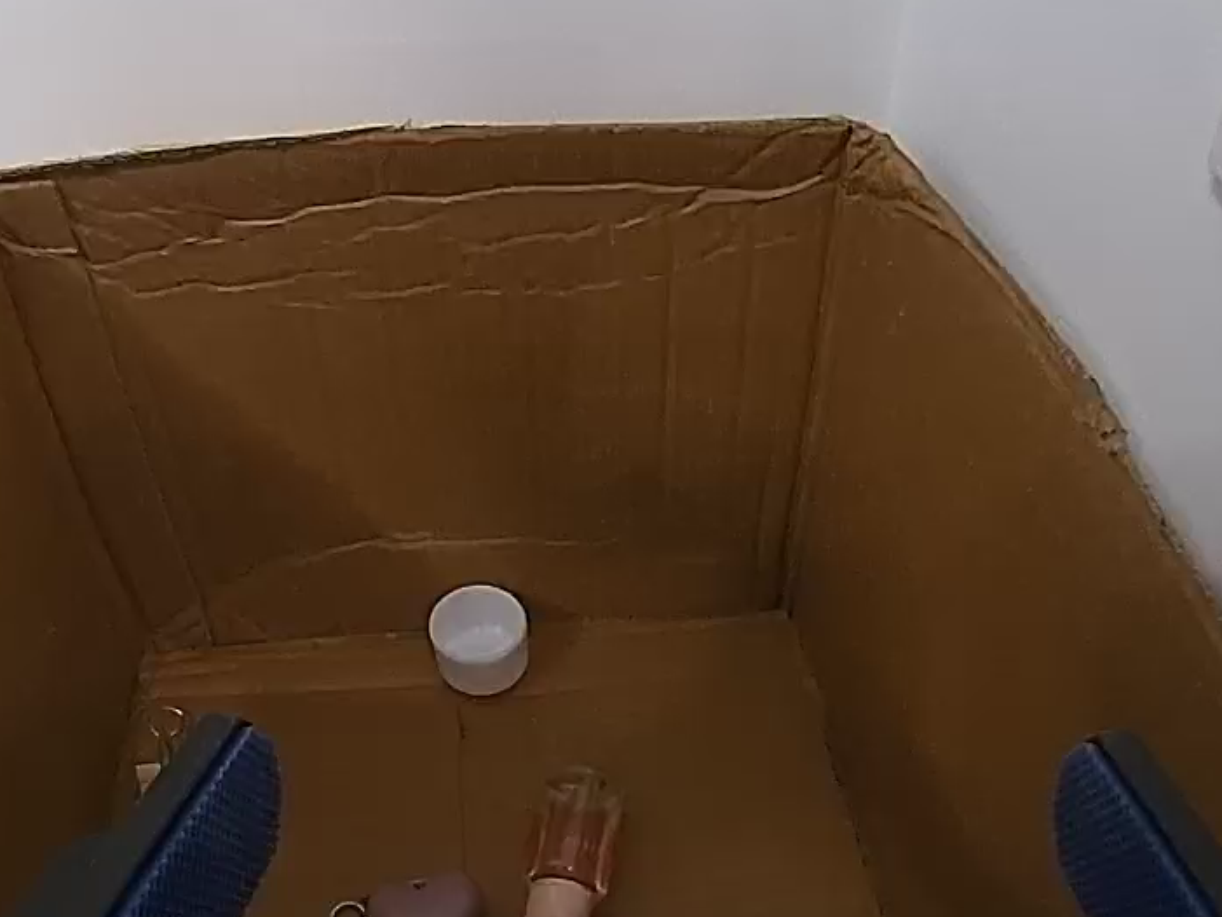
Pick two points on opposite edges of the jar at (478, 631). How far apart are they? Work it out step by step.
Physical span: about 4.2 cm
Opposite edges: (478, 584), (478, 698)
Span in the image = 698 - 584 = 114 px
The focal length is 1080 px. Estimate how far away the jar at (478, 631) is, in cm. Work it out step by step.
Distance = focal length * physical span / span in the image = 1080 * 4.2 / 114 = 39.8 cm
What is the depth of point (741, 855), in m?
0.345
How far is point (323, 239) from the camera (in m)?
0.305
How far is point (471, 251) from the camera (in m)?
0.315
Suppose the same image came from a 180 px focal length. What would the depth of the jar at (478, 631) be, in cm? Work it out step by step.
Distance = focal length * physical span / span in the image = 180 * 4.2 / 114 = 6.6 cm
